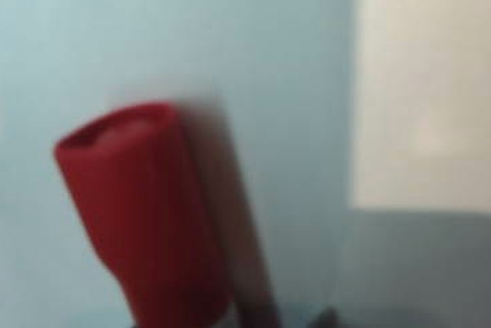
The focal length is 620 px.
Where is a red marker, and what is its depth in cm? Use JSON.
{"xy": [128, 169], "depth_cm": 7.3}
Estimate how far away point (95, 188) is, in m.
0.073
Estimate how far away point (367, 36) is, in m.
0.082
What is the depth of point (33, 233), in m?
0.096
